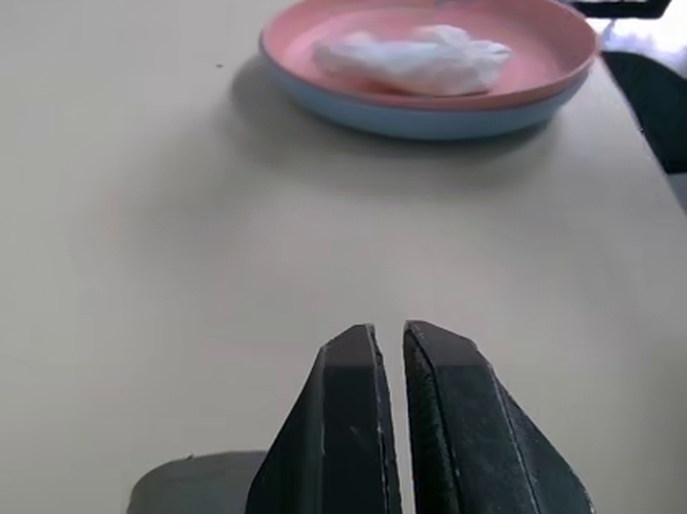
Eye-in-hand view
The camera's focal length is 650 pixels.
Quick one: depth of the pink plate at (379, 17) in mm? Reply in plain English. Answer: The camera sees the pink plate at (379, 17) at a depth of 432 mm.
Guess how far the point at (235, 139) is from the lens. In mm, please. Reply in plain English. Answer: The distance between the lens and the point at (235, 139) is 329 mm.
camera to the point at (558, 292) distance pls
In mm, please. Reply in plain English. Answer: The camera sees the point at (558, 292) at a depth of 244 mm.
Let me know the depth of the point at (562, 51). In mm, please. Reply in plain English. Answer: From where the picture was taken, the point at (562, 51) is about 382 mm away.
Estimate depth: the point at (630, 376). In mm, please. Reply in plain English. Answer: As far as I can tell, the point at (630, 376) is 212 mm from the camera.
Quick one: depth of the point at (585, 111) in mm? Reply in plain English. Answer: Measured from the camera, the point at (585, 111) is 356 mm away.
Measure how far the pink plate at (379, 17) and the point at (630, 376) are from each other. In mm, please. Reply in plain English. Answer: The straight-line distance between the pink plate at (379, 17) and the point at (630, 376) is 304 mm.
